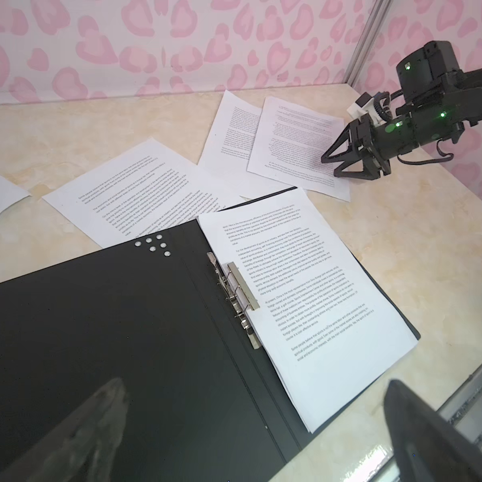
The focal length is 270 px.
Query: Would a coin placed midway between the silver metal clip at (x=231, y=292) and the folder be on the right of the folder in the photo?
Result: yes
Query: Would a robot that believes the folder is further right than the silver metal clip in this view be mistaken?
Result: yes
